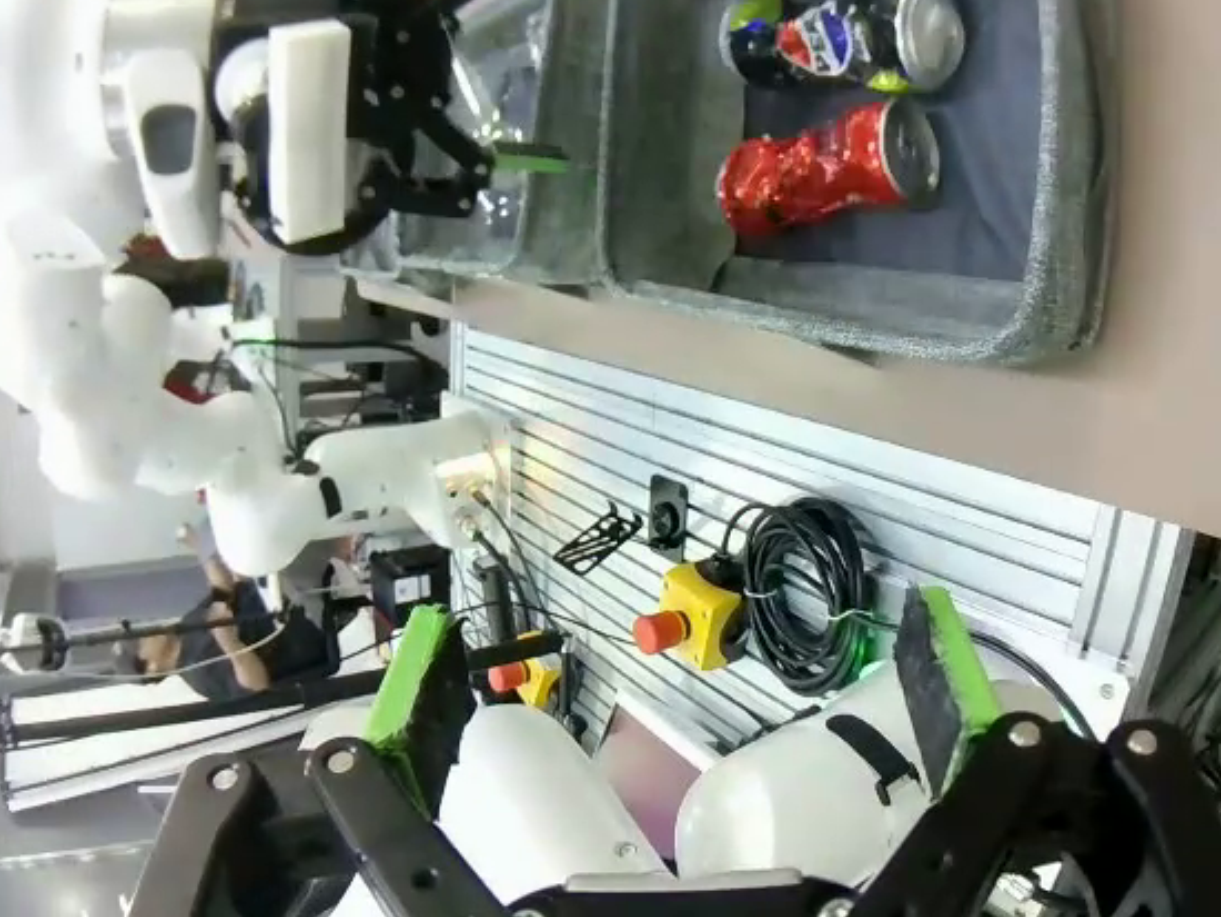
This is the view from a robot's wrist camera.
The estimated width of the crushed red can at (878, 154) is 0.046 m.
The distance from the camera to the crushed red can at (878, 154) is 0.365 m.
